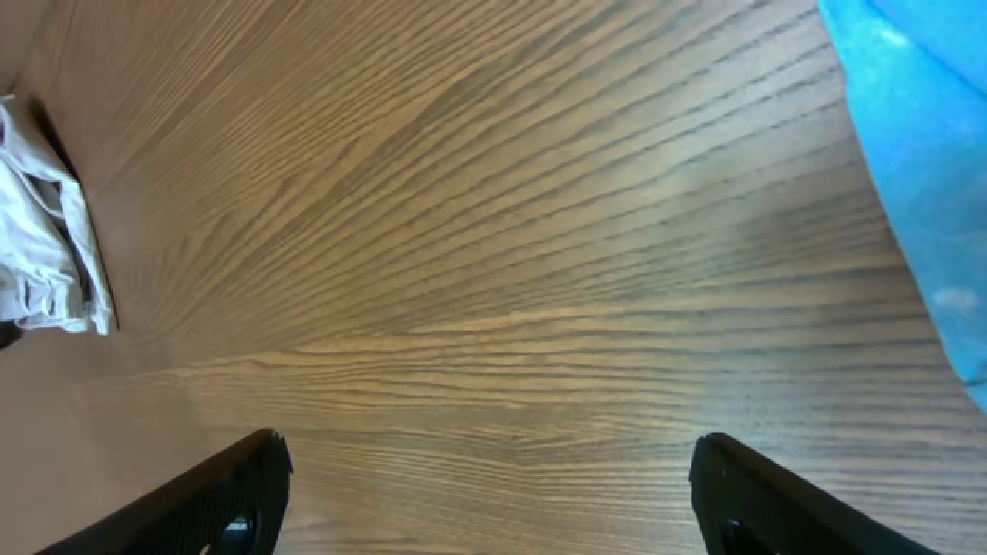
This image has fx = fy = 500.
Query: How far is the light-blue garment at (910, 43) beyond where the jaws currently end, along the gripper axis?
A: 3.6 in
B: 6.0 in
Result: A: 3.6 in
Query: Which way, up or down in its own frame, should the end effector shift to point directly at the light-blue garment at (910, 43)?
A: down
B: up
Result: B: up
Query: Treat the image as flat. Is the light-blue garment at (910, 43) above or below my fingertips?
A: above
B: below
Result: A: above
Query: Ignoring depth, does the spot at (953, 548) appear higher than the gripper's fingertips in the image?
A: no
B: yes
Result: A: no
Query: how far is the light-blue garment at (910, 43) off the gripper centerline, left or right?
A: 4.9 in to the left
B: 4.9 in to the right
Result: B: 4.9 in to the right
